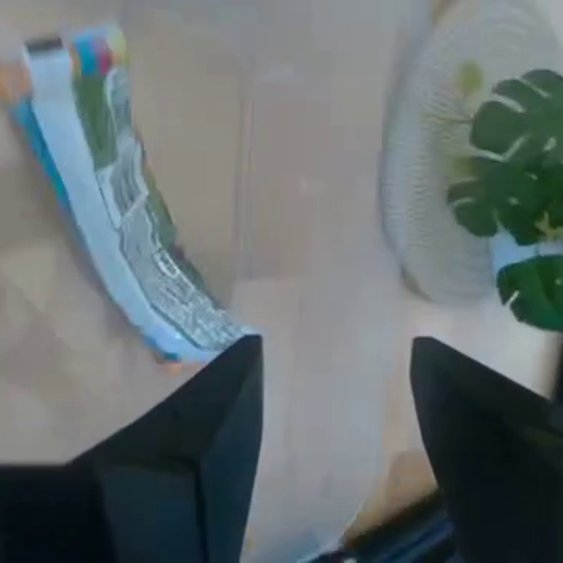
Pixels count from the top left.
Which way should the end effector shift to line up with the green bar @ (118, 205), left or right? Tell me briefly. Left, no doubt.
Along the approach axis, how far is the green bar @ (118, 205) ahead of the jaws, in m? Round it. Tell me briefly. Still 0.07m.
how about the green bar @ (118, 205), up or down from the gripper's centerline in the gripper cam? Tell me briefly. Move the hand up.
